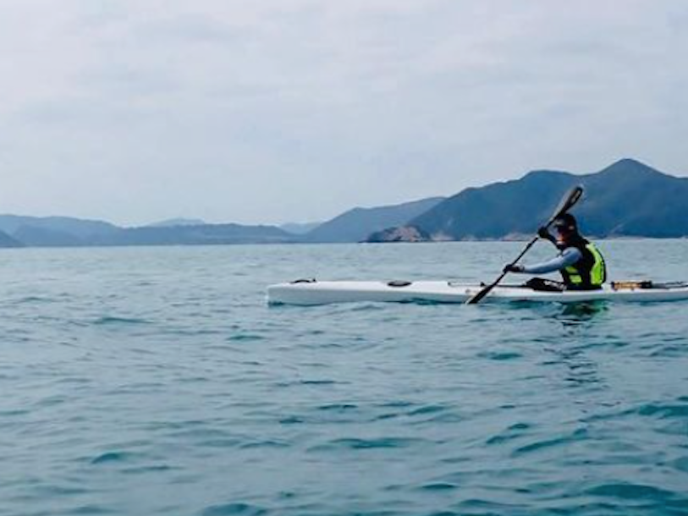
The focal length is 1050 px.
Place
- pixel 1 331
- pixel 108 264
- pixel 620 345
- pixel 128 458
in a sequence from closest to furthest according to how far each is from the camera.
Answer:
pixel 128 458, pixel 620 345, pixel 1 331, pixel 108 264

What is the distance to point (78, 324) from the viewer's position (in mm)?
19260

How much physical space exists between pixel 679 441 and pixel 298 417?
124 inches

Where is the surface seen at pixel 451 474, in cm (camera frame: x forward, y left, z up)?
(652, -67, -135)

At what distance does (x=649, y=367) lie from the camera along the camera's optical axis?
1085 centimetres

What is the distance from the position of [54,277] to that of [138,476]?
140 feet

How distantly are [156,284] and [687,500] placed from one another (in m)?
32.7

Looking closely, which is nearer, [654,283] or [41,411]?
[41,411]

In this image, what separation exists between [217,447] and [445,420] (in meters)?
1.81

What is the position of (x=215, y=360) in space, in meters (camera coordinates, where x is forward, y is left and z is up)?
(12.90, 1.53, -1.24)

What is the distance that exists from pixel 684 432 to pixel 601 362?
3.97 metres

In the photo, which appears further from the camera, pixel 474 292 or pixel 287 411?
pixel 474 292

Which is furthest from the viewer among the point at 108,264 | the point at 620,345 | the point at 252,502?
the point at 108,264

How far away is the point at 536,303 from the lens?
17858mm

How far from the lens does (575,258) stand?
1722cm

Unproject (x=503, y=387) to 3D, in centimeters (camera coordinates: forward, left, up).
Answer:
(982, -150, -122)

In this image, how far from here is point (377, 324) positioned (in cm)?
1634

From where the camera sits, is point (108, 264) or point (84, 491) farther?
point (108, 264)

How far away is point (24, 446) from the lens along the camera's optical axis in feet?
26.2

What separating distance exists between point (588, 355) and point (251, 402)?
4279 mm

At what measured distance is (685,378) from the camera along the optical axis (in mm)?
10003

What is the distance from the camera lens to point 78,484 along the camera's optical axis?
22.1 feet

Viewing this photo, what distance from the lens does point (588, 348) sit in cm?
1254
